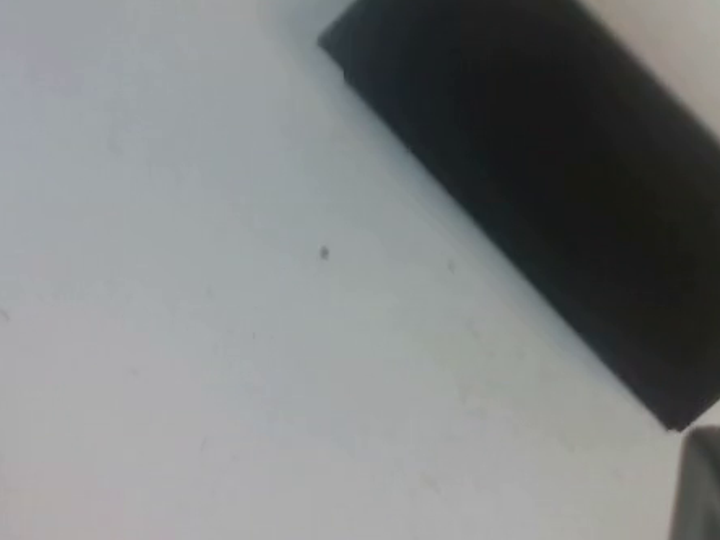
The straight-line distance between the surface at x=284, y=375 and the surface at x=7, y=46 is 17.6 centimetres.
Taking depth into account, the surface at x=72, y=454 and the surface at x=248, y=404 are 7.3 centimetres apart.
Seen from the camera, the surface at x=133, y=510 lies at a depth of 36.1 centimetres.
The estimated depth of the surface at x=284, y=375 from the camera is 35.5 centimetres.
